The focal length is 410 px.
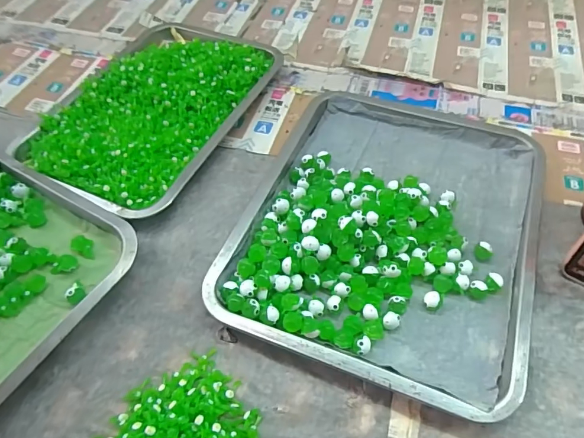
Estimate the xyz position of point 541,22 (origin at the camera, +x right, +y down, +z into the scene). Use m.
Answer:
(0.365, -0.287, 0.591)

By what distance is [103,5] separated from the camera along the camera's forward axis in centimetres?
66.6

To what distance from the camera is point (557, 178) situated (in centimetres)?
42.9

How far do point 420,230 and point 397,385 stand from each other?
0.149 metres

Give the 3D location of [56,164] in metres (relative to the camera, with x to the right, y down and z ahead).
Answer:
(-0.245, -0.056, 0.437)

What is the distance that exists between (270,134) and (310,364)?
27.3 cm

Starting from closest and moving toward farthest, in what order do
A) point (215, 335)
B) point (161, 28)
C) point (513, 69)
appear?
point (215, 335)
point (513, 69)
point (161, 28)

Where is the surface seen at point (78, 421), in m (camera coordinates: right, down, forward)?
(-0.160, 0.152, 0.314)

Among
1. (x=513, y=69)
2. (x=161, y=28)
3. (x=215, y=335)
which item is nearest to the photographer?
(x=215, y=335)

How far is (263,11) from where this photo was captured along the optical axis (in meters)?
0.642

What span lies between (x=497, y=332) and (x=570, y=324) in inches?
2.54

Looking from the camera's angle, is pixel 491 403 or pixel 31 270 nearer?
pixel 491 403

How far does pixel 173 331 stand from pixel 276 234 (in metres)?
0.120

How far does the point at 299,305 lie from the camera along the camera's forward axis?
341 mm

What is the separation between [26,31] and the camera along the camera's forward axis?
0.641m

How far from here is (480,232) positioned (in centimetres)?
38.7

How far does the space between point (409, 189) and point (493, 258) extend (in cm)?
10.1

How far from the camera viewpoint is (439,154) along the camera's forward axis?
1.475 ft

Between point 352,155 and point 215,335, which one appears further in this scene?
point 352,155

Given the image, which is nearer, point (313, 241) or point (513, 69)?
point (313, 241)

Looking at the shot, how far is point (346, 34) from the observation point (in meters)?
0.598

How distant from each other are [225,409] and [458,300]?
209mm

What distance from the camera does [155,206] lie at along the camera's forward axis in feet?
1.368
